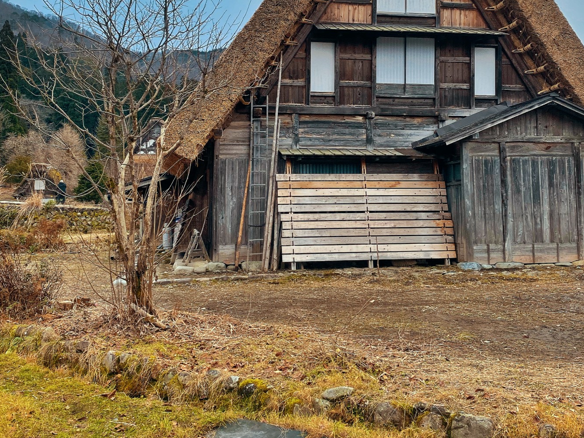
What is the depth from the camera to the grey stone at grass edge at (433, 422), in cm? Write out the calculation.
Edge pixels: (419, 419), (447, 425)
Real size across the line of sight ≈ 20.2 cm
Size in pixels = √((447 − 419)² + (425 − 419)²) = 29 px
Focal length ≈ 610 px
Distance from the camera = focal length × real size ÷ size in pixels = 610 × 20.2 ÷ 29 = 424.9 cm
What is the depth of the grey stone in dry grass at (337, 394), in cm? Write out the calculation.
Edge pixels: (321, 397), (353, 391)
Real size across the line of sight ≈ 26.4 cm
Size in pixels = √((353 − 321)² + (397 − 391)²) = 33 px
Distance from the camera = focal length × real size ÷ size in pixels = 610 × 26.4 ÷ 33 = 488.0 cm
